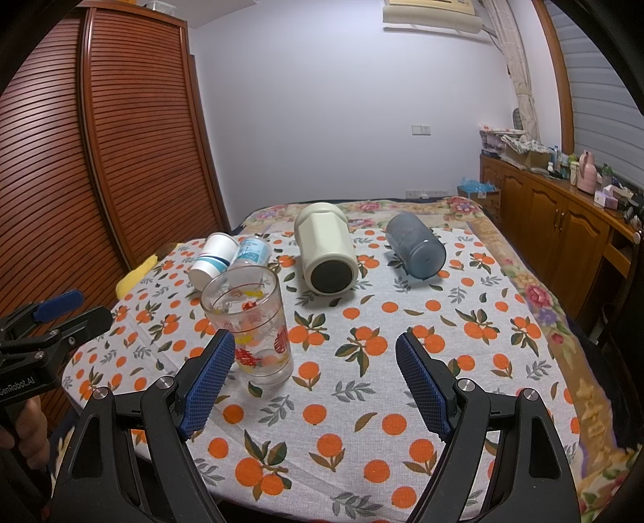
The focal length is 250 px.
What's the depth of the white paper cup @ [213, 258] in this frame (millimeters)? Just the number. 363
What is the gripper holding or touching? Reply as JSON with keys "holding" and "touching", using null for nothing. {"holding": null, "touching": null}
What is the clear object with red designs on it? A drinking glass
what's the real distance the cream jar @ [326, 252] to the blue-grey tumbler @ [415, 250]
Answer in millimeters. Just the number. 120
Estimate how far from the lens the blue-grey tumbler @ [415, 250] is. Answer in millimeters. Just the number. 310
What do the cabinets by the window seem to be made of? Brown wood
Which is nearer to us in this shot, the cream jar @ [326, 252] or the point at [341, 59]? cream jar @ [326, 252]
